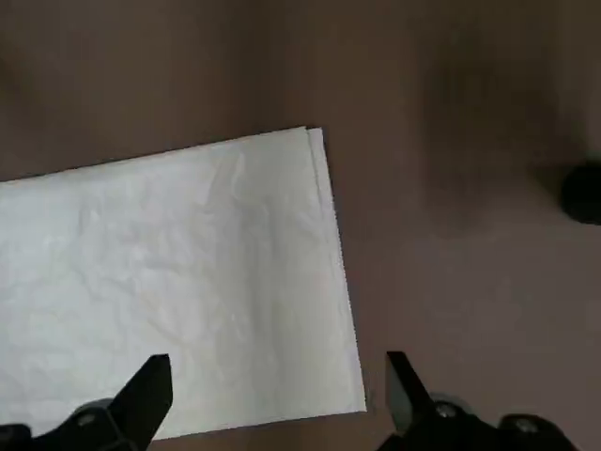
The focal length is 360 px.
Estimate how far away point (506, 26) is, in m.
0.52
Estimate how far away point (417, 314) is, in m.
0.57
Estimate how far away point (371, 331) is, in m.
0.57
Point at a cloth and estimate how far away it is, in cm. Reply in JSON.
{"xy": [197, 254], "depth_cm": 56.1}
